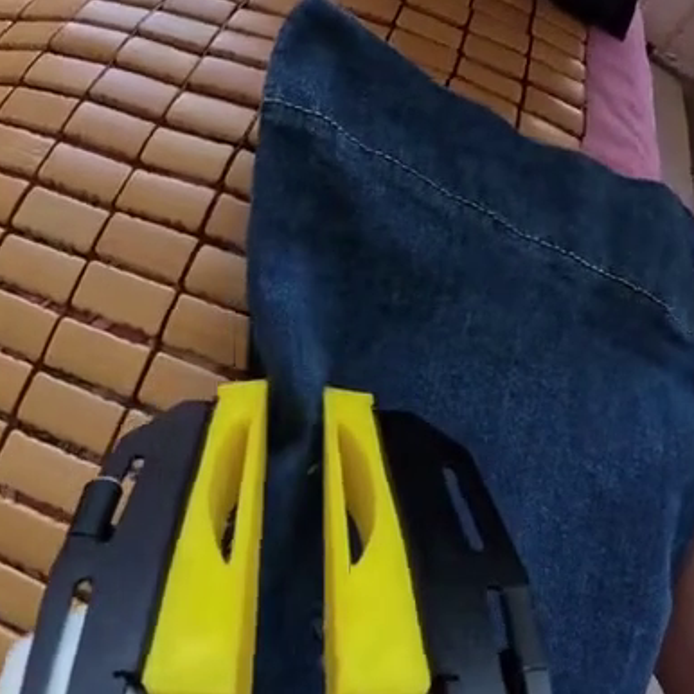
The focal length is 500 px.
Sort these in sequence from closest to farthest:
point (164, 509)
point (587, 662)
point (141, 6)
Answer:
point (164, 509), point (587, 662), point (141, 6)

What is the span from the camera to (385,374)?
19.3 centimetres

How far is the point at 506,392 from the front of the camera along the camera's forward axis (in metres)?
0.195

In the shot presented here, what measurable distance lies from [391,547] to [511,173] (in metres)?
0.194

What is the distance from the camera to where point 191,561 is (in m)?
0.073

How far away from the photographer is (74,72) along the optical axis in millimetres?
213

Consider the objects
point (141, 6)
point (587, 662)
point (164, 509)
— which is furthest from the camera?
point (141, 6)

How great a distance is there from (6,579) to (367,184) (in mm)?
209

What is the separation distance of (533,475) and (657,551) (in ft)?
0.245

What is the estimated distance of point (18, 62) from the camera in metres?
0.211

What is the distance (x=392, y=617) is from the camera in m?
0.068

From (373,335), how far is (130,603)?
0.145 metres

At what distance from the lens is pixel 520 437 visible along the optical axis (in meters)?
0.192

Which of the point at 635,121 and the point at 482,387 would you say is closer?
the point at 482,387

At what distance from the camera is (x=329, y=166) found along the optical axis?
200 millimetres

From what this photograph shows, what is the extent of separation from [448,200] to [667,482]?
0.521 ft

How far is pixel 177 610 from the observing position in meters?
0.066

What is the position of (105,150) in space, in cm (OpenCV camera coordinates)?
(-10.7, -9.0, 20.3)

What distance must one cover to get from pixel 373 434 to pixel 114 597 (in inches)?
2.39

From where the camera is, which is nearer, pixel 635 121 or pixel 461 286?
pixel 461 286

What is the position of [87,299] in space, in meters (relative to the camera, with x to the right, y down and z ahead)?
(-0.101, -0.020, 0.182)

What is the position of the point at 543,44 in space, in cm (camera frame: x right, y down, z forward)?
(12.9, -19.6, 28.5)

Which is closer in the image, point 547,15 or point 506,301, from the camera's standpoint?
point 506,301
